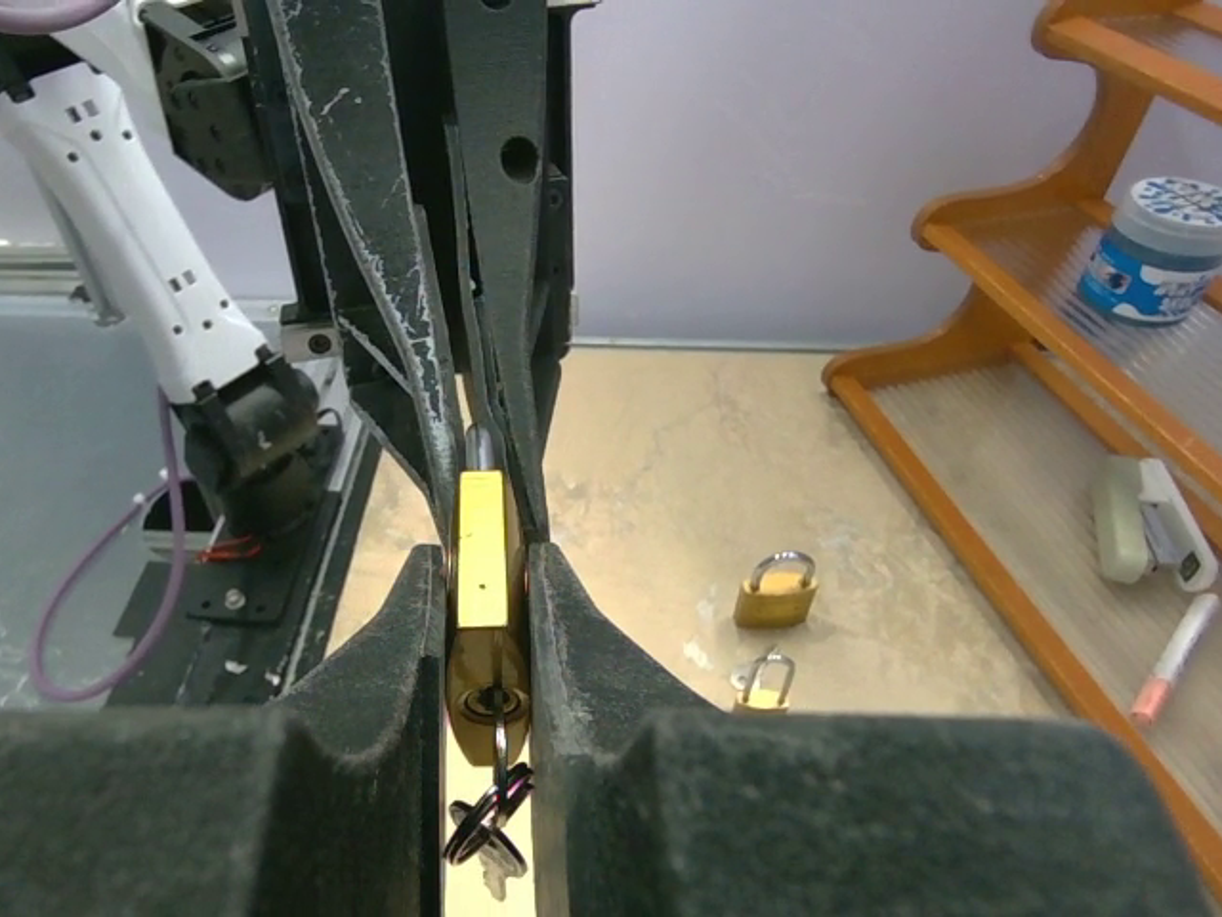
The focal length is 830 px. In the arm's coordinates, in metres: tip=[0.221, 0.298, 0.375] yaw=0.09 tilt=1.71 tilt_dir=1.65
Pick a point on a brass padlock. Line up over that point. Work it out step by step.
Brass padlock: pixel (779, 587)
Spot straight below the gripper: below the picture
Offset right in the picture ≈ 0.160 m
Offset up in the picture ≈ 0.236 m
Picture right, in the arm's axes = (cos(yaw), sin(yaw)) = (cos(0.09), sin(0.09)) = (0.996, 0.090)
Picture up, in the arm's axes = (-sin(yaw), cos(yaw)) = (-0.090, 0.996)
Move = offset right × picture right + offset up × picture up = 0.160 × (0.996, 0.090) + 0.236 × (-0.090, 0.996) = (0.138, 0.249) m
Goal = tip + move = (0.221, 0.298) + (0.138, 0.249) = (0.359, 0.547) m
Distance to move = √(0.138² + 0.249²) = 0.285 m
Lined up before the move (within 0.02 m)? 0.285 ≥ 0.02, so no
